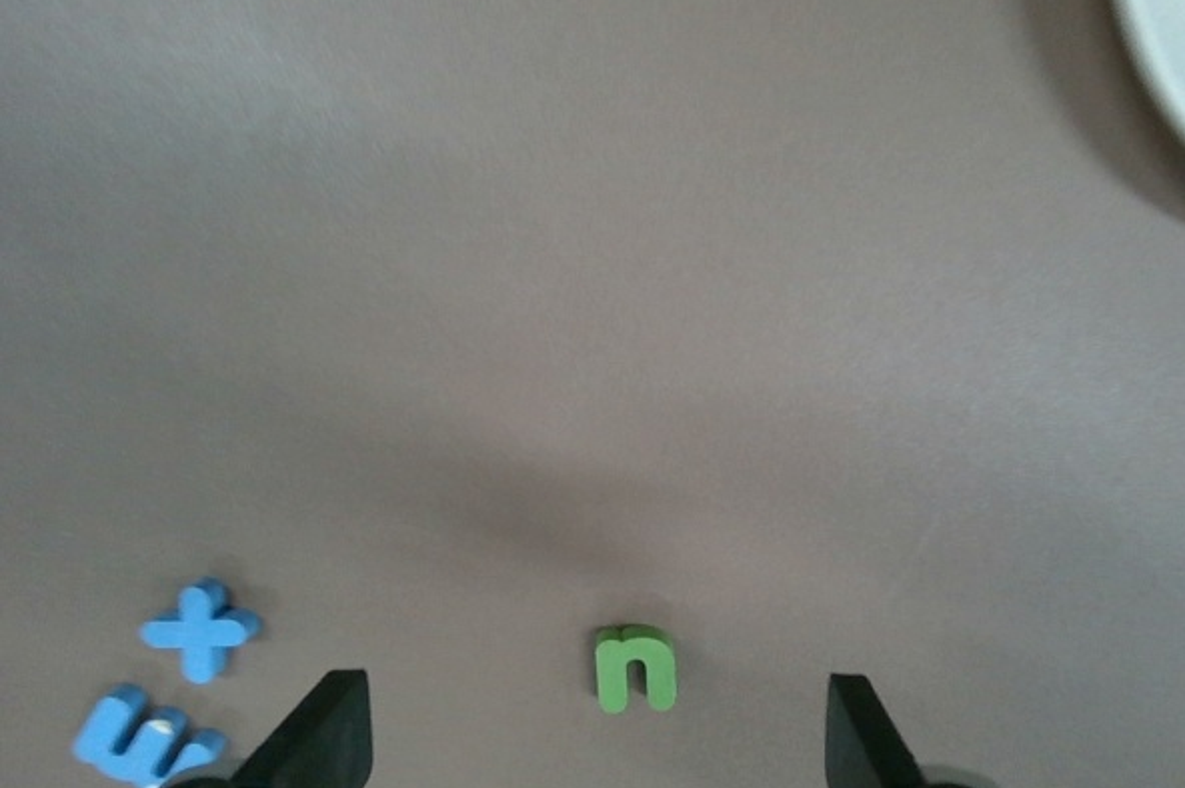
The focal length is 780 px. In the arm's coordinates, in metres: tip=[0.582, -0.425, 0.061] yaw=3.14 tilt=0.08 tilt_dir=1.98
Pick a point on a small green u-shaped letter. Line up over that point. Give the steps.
Small green u-shaped letter: pixel (621, 645)
Going straight down, the gripper lands at: (605, 597)
Gap right in the image ≈ 0.005 m
Gap up in the image ≈ -0.012 m
Image right, in the arm's axes = (cos(yaw), sin(yaw)) = (cos(3.14), sin(3.14)) = (-1.000, 0.002)
Image up, in the arm's axes = (-sin(yaw), cos(yaw)) = (-0.002, -1.000)
Move = gap right × image right + gap up × image up = 0.005 × (-1.000, 0.002) + (-0.012) × (-0.002, -1.000) = (-0.005, 0.012) m
Goal = tip + move = (0.582, -0.425) + (-0.005, 0.012) = (0.577, -0.413) m
Distance to move = √((-0.005)² + 0.012²) = 0.013 m
Lined up already (within 0.02 m)? 0.013 < 0.02, so yes
